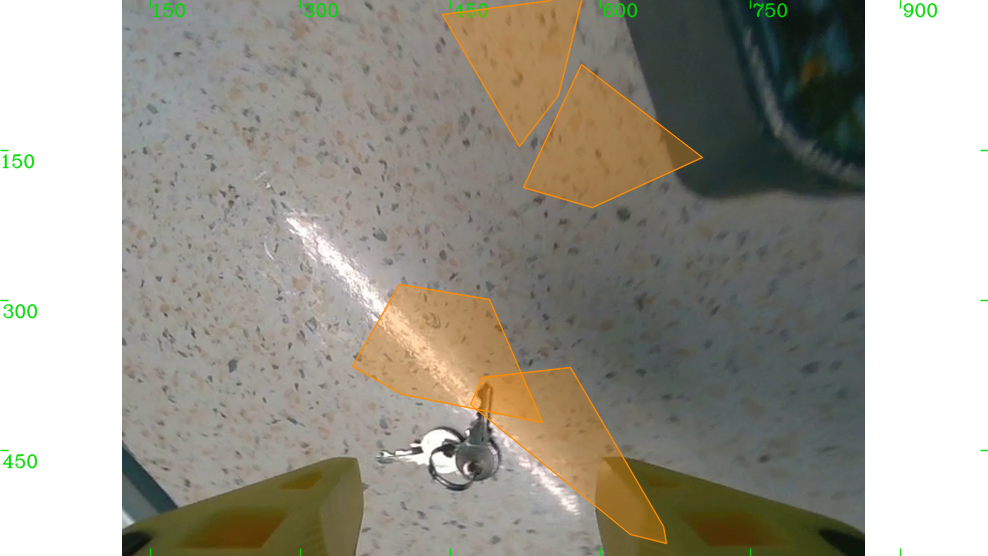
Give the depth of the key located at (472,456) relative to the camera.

about 6.0 inches

